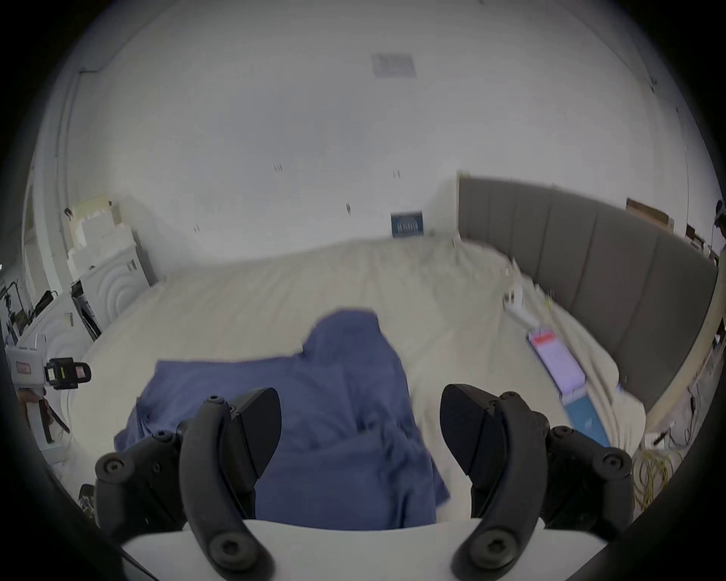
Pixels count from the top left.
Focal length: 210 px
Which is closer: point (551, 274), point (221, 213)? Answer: point (551, 274)
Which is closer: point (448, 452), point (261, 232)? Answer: point (448, 452)
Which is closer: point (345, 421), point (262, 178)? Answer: point (345, 421)
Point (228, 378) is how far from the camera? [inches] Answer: about 15.1 in
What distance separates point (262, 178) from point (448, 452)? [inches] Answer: about 50.9 in
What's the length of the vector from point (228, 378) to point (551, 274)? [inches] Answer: about 32.5 in
